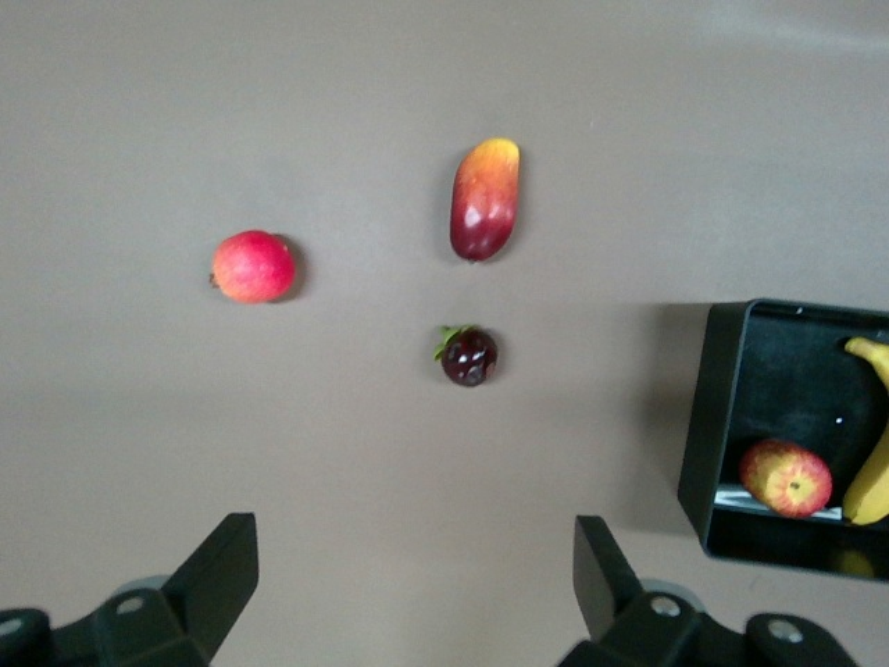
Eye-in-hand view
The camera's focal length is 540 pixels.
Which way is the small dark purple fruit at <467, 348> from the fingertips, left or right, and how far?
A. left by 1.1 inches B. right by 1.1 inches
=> B. right by 1.1 inches
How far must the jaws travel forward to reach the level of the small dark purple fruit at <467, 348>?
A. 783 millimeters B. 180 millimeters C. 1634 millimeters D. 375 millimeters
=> D. 375 millimeters
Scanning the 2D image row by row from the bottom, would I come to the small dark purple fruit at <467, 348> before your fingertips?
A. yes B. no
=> B. no
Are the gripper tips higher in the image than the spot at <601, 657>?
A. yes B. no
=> A. yes
